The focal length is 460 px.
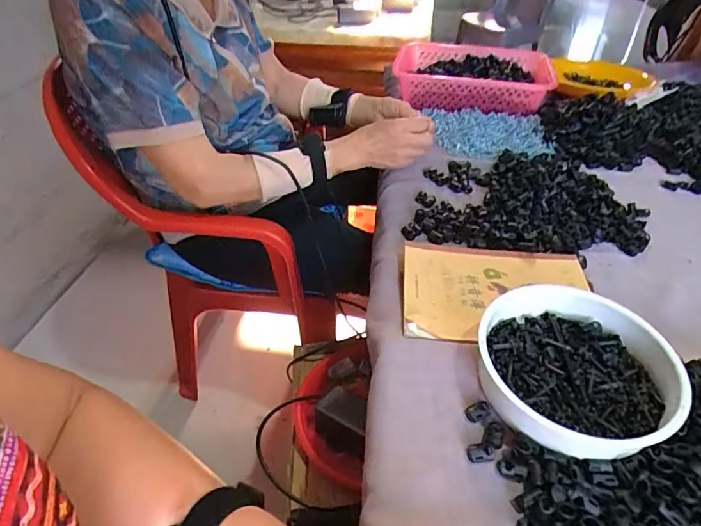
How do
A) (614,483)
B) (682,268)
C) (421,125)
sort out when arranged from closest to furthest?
1. (614,483)
2. (682,268)
3. (421,125)

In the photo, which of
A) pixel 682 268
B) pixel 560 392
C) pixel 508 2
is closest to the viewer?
pixel 560 392

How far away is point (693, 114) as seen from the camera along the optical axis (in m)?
0.814

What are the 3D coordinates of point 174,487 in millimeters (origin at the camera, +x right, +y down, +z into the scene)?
(-109, 139, 286)

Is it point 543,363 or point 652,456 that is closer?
point 652,456

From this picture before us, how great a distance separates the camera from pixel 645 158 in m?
0.738

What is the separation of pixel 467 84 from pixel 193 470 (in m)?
0.750

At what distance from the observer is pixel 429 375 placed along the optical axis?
0.423 m

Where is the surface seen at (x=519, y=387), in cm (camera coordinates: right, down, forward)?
(14.5, 10.7, 39.6)

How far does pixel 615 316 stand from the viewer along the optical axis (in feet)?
1.430

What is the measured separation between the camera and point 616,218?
0.608 meters

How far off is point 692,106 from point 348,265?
2.241ft

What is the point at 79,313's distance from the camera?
4.210ft

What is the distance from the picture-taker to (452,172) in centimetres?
70.5

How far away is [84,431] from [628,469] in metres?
0.386

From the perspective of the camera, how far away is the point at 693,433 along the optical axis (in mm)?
355

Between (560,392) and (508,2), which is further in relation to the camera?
(508,2)

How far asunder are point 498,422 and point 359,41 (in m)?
1.217

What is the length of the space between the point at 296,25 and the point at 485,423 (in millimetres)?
1303

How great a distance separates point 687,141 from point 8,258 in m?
1.495

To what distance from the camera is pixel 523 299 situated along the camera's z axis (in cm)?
45.2

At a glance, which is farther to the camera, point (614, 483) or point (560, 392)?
point (560, 392)

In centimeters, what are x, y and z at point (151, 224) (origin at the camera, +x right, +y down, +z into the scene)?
(-28.9, -5.5, 67.3)
